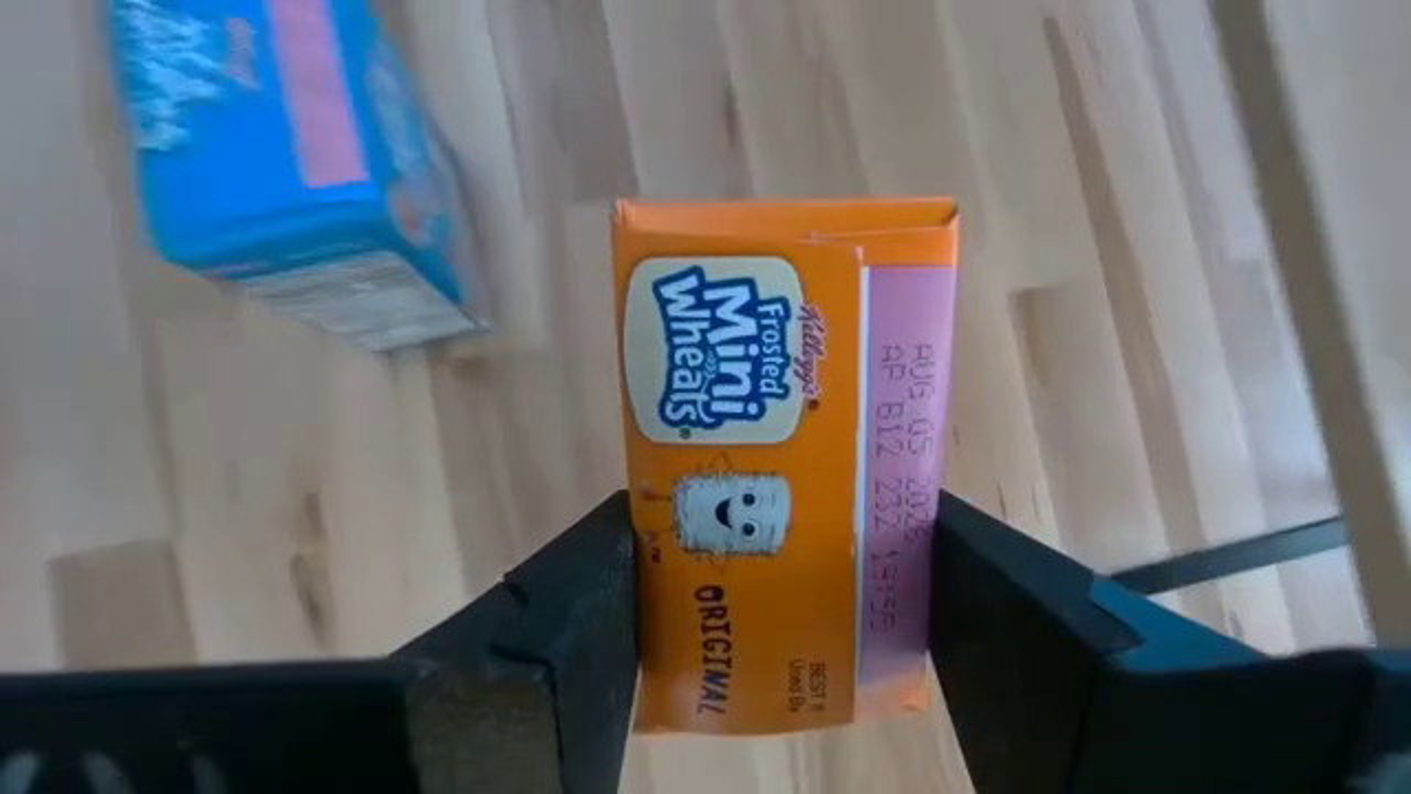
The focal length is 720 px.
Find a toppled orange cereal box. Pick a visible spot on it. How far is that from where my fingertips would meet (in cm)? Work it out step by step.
Where the fingertips would meet: pixel (787, 520), depth ~ 10.9 cm
Toppled orange cereal box: pixel (785, 296), depth ~ 7.7 cm
Forward = object depth - fingertip depth = 7.7 - 10.9 = -3.2 cm
Right of the fingertips ~ -0.3 cm
Down from the fingertips ~ -2.9 cm
Distance = sqrt(forward**2 + right**2 + down**2) = sqrt((-3.2)**2 + (-0.3)**2 + (-2.9)**2) = 4.3 cm
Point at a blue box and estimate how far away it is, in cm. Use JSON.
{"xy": [296, 177], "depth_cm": 14.0}
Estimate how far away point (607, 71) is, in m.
0.274
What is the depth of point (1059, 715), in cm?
6.6
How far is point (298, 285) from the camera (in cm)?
16.3
